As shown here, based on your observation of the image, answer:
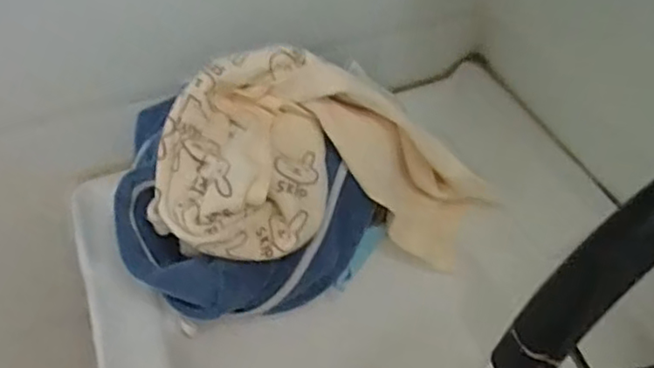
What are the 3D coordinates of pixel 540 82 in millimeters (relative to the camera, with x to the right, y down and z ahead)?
(221, -105, 673)

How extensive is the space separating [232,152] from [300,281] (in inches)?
4.89

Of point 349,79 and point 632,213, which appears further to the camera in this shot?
point 349,79

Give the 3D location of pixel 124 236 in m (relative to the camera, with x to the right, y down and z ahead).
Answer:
(-0.165, 0.043, 0.526)

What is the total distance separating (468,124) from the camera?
0.69 metres

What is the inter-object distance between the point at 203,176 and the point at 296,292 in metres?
0.13

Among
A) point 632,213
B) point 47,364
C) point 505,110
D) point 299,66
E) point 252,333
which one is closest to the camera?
point 632,213

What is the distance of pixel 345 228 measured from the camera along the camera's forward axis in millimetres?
538

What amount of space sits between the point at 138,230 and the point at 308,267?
0.14 metres

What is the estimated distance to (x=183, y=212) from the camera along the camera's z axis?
469 millimetres

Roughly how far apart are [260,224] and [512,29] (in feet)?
1.20

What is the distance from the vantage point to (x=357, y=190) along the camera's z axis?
21.15 inches

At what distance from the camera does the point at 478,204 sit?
0.63 m

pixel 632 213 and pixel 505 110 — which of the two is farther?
pixel 505 110

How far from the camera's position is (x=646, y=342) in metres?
0.55

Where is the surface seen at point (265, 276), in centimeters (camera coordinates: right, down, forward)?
(-4.9, 7.4, 52.0)

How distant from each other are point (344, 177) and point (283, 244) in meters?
0.08

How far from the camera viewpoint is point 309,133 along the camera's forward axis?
531mm

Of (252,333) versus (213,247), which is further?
(252,333)

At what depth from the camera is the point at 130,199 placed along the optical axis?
0.53 meters

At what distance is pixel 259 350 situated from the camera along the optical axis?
584 millimetres

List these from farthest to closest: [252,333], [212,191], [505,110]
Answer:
1. [505,110]
2. [252,333]
3. [212,191]

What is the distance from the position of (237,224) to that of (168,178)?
0.07 meters
